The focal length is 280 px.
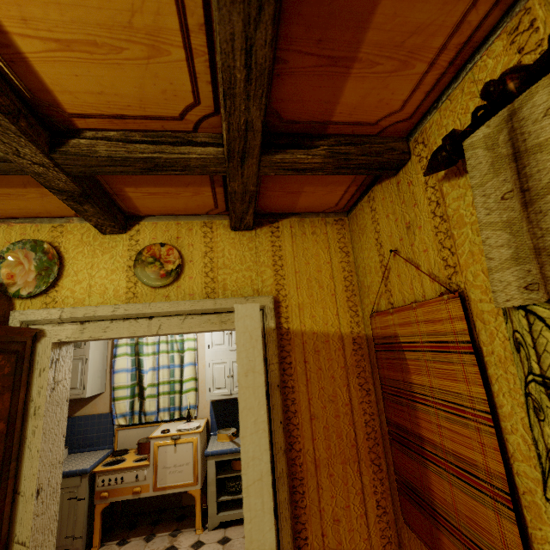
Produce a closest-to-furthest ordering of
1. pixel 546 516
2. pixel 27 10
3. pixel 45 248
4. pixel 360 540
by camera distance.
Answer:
pixel 27 10, pixel 546 516, pixel 360 540, pixel 45 248

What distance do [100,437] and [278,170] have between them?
433cm

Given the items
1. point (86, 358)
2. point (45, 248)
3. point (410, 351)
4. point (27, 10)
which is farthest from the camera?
point (86, 358)

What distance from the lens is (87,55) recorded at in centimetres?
86

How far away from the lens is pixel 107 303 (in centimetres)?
172

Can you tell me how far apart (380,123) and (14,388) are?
2.23 metres

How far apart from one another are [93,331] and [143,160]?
108cm

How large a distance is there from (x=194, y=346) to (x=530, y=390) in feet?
13.0

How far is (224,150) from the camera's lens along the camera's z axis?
1.16 meters

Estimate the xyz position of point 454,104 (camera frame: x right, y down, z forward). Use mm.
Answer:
(683, -650, 1048)

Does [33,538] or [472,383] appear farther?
[33,538]

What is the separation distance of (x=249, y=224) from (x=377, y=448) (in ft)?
5.36

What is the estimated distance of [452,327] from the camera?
107 centimetres

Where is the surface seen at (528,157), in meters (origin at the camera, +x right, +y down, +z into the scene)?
(0.57, -0.27, 0.62)

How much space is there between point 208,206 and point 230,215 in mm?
220

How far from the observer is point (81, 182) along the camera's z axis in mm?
1324

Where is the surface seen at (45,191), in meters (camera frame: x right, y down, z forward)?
(-1.27, -0.46, 1.52)

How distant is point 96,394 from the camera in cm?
366

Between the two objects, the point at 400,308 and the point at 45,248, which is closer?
the point at 400,308

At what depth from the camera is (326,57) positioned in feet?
3.03

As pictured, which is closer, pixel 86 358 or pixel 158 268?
pixel 158 268

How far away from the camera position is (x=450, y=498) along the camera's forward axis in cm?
112

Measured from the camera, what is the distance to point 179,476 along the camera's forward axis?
3211 mm
